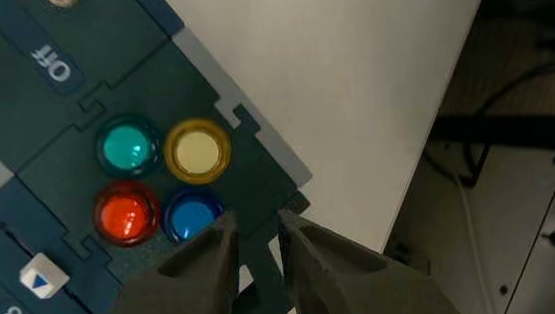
* **depth of the spot at (x=318, y=62):** 30.0cm
* **nearer to lens (the spot at (x=389, y=19) / the spot at (x=70, y=47)):** The spot at (x=70, y=47)
* **nearer to lens (the spot at (x=60, y=118) / the spot at (x=255, y=249)):** The spot at (x=60, y=118)
